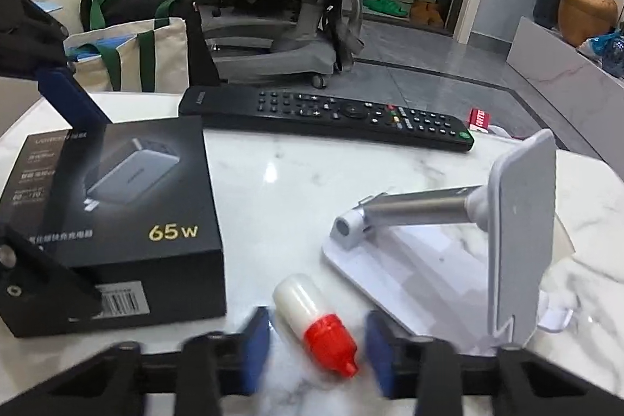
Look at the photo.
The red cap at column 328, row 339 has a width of 1.7 cm.
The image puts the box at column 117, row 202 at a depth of 15.4 cm.
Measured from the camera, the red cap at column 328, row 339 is 15.7 cm away.
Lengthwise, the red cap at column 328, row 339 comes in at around 2.7 cm.
